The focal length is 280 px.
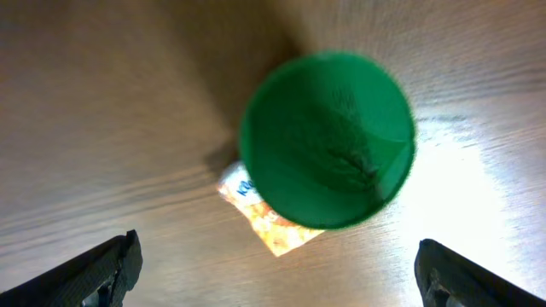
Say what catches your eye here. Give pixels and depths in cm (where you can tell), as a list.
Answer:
- green-lidded jar (327, 140)
- orange packet (273, 226): 19.6 cm

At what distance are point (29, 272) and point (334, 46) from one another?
0.341 meters

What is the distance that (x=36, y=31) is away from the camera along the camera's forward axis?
16.8cm

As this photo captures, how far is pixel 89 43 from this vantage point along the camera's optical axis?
170 millimetres

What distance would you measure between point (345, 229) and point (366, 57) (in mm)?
135

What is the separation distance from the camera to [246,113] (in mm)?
186

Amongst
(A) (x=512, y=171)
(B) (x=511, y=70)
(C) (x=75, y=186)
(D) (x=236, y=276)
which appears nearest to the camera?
(B) (x=511, y=70)

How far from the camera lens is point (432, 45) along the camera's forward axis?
0.534 feet

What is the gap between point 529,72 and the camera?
167mm

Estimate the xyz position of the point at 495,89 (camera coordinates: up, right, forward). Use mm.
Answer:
(39, 142, 173)

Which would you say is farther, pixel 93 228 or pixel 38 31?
pixel 93 228

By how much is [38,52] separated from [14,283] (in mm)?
244

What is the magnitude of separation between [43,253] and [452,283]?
321 millimetres

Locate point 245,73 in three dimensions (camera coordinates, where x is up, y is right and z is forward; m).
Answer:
(0.050, -0.016, 0.175)

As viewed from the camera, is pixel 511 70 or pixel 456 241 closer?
pixel 511 70

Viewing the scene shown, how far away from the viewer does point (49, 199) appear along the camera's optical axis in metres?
0.225

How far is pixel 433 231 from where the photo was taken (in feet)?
0.737

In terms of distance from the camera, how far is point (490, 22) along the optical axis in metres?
0.156
